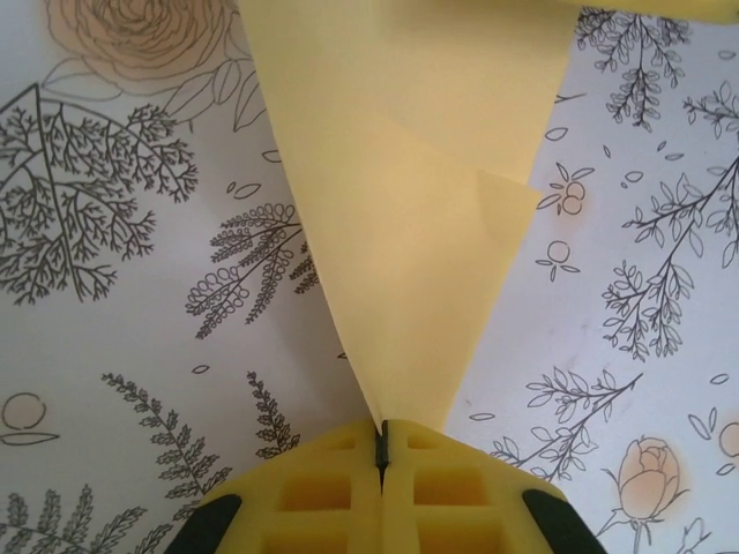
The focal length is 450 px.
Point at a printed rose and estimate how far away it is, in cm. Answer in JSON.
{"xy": [144, 45], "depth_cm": 10.0}
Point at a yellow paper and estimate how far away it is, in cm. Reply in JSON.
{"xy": [413, 231], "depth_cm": 10.0}
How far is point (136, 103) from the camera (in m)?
0.098
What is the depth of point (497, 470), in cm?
6.9
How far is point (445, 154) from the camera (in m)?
0.104
